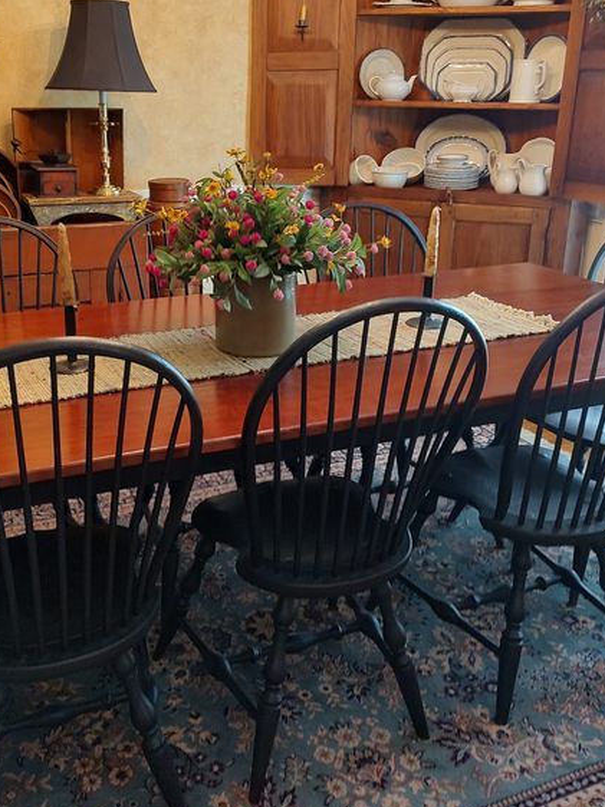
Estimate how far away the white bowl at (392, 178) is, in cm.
402.0
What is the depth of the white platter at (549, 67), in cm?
381.2
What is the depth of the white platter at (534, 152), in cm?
395.7
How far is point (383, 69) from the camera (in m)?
4.10
